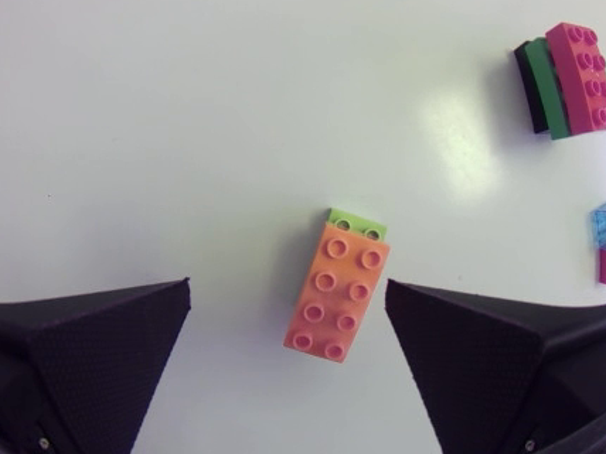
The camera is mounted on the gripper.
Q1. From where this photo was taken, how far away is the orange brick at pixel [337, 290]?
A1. ~0.145 m

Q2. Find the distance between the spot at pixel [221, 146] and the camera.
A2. ~0.183 m

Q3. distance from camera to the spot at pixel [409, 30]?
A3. ~0.172 m

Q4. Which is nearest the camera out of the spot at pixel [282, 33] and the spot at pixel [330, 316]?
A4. the spot at pixel [330, 316]

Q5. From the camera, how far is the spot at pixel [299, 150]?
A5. ~0.181 m

